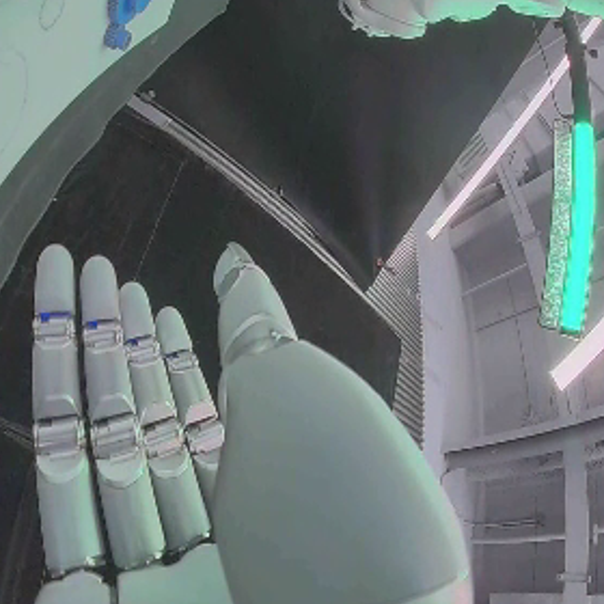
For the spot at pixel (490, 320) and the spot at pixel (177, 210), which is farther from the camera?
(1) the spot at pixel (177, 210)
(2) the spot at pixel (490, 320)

2

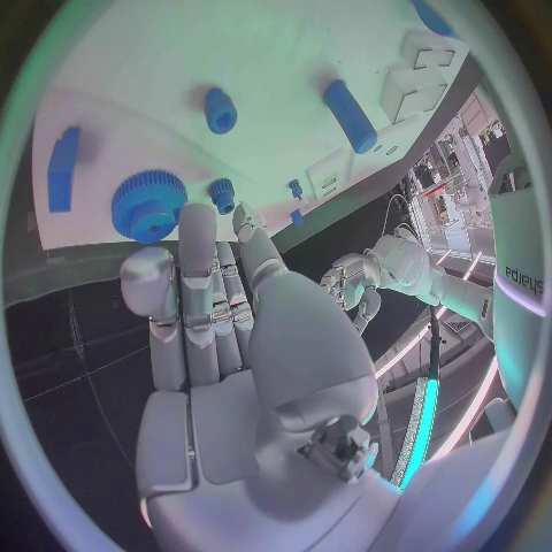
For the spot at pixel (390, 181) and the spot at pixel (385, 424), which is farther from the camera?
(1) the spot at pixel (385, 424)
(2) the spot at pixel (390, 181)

1

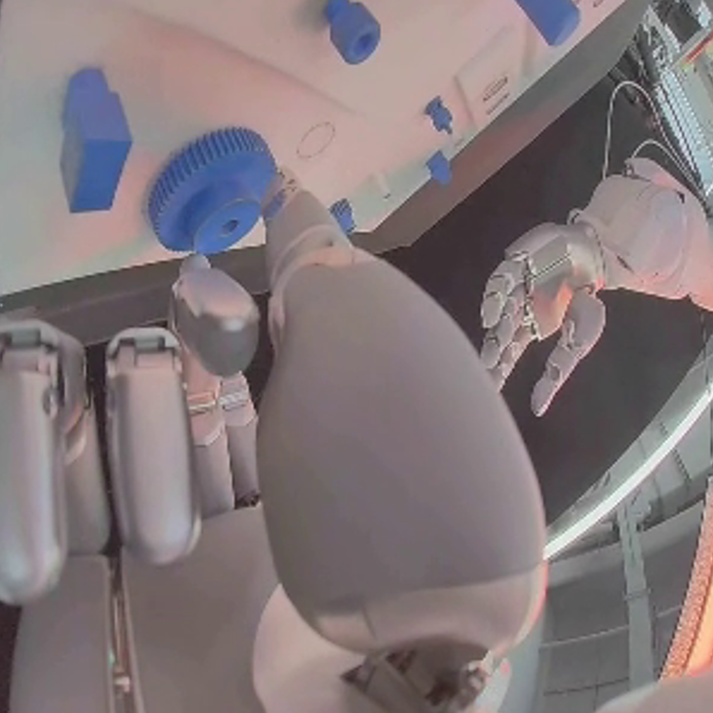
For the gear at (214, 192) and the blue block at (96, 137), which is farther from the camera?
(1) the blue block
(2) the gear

2

